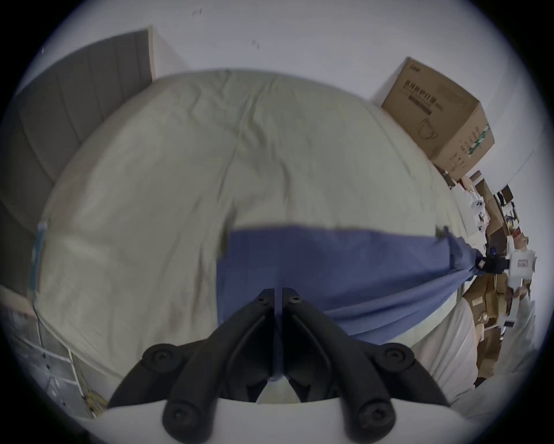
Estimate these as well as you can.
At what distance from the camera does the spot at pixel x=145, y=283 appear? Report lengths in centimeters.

13.2cm

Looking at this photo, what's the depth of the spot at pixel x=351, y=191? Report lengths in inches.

9.7in

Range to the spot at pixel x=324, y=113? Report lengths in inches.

14.6in

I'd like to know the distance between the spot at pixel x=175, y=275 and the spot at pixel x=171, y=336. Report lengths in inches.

2.6in

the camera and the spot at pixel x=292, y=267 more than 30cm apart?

no

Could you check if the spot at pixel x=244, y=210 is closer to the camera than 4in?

no

